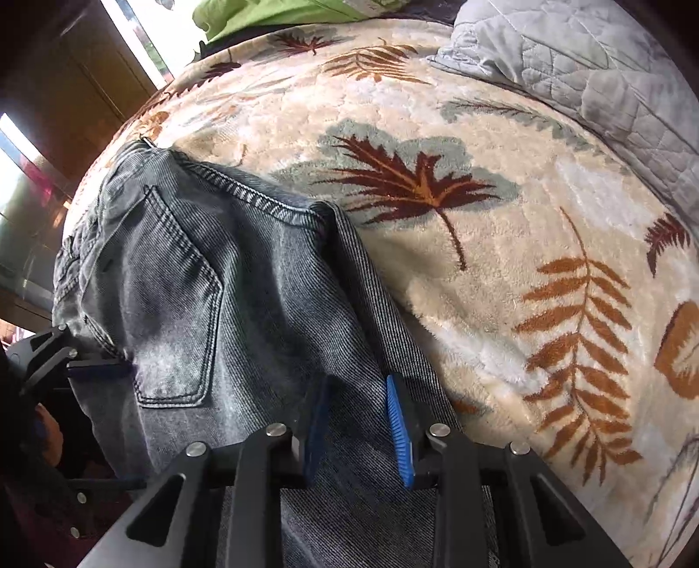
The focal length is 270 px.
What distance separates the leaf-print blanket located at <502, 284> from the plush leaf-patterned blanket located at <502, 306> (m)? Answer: About 0.013 m
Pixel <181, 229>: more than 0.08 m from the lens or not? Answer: Yep
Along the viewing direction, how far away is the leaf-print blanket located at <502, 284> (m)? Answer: About 0.135 m
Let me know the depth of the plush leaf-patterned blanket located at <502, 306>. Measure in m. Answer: About 0.131 m
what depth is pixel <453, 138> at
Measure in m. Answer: About 0.173 m
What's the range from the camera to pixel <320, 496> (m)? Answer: About 0.093 m
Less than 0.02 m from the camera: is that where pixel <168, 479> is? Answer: Nope
